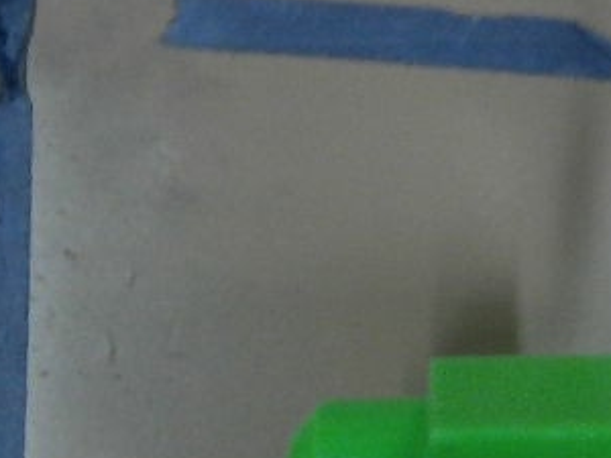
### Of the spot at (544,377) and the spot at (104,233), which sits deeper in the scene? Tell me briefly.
Farther: the spot at (104,233)

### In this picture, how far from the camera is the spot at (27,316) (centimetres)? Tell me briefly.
Estimated at 18.2 cm.

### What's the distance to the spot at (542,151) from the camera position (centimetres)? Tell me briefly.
About 17.0 cm.

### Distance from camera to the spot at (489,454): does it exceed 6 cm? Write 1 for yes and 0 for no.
1

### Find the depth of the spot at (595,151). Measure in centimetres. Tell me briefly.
The camera is 16.9 cm from the spot at (595,151).

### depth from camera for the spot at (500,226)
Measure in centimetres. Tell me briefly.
17.2 cm, roughly.

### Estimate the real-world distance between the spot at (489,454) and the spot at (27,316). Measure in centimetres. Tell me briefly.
Close to 9.7 cm.

